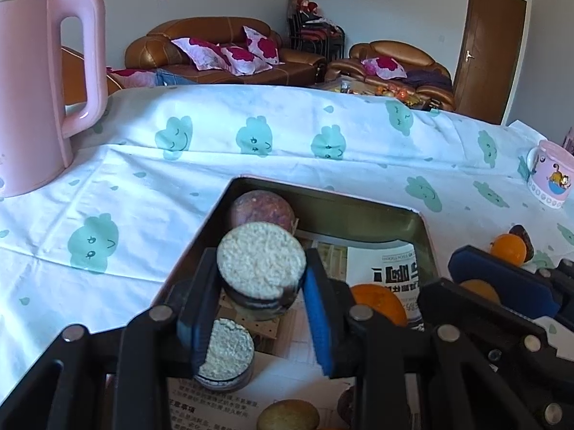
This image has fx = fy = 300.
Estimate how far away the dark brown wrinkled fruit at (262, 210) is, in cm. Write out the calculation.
Physical size: about 4.3 cm
Edge pixels: (229, 209), (293, 212)
Size in pixels = sqrt((293 - 229)^2 + (212 - 209)^2) = 64 px
Distance from the camera = focal length * physical size / size in pixels = 300 * 4.3 / 64 = 20.2 cm
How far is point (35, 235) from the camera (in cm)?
19.8
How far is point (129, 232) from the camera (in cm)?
22.0
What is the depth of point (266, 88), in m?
0.38
